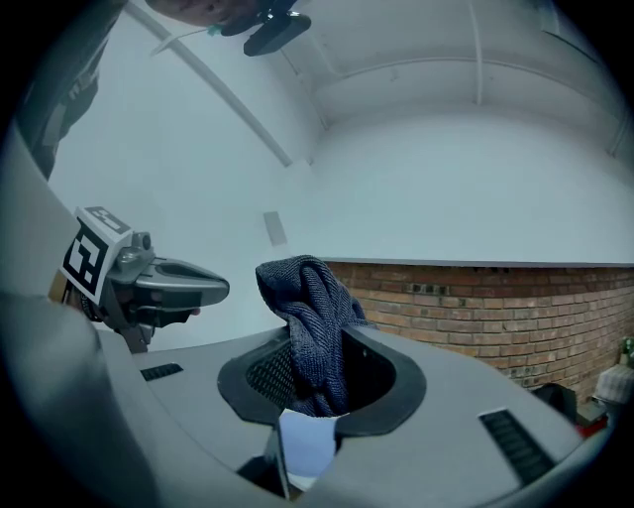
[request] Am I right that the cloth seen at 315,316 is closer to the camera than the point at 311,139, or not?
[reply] yes
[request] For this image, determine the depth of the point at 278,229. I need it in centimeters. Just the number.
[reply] 98.3
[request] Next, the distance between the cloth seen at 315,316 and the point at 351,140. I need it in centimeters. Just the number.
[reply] 163.8
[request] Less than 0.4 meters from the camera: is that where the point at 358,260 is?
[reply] no
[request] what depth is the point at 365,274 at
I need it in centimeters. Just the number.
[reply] 88.1
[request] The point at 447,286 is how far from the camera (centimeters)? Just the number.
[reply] 62.6
